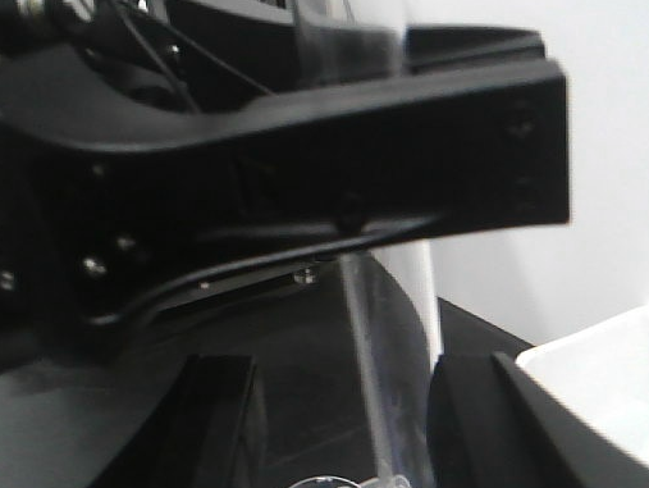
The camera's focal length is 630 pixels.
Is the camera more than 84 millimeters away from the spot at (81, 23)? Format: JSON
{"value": true}
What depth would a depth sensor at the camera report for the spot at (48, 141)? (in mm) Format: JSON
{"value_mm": 91}
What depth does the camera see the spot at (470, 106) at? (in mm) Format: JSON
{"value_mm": 88}
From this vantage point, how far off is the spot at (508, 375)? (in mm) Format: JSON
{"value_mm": 103}
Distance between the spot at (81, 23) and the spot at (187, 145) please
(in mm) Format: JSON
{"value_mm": 51}
